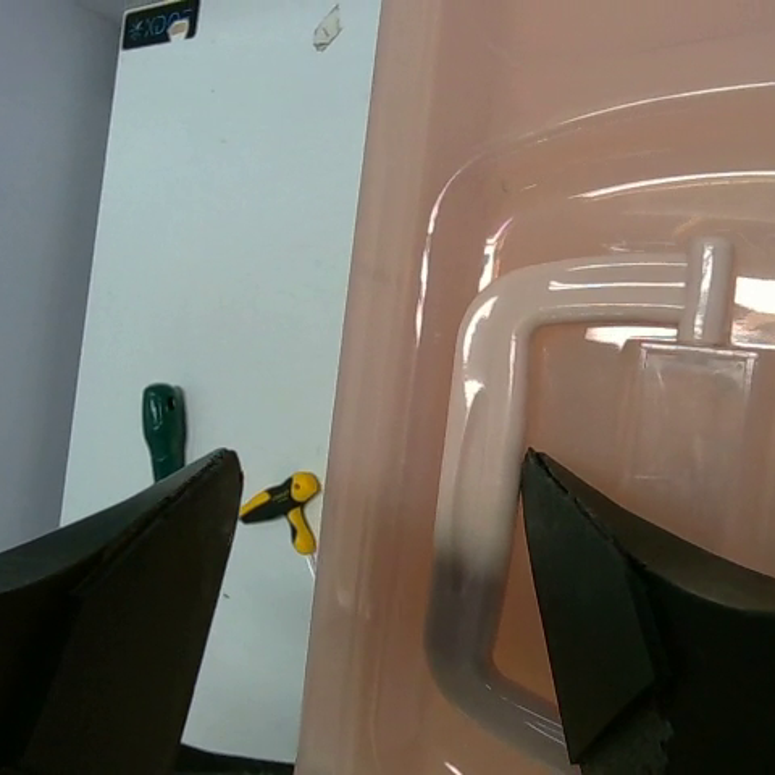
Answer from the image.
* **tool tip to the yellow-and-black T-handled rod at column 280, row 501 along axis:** 152 mm
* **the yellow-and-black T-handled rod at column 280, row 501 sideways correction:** Left 88 mm
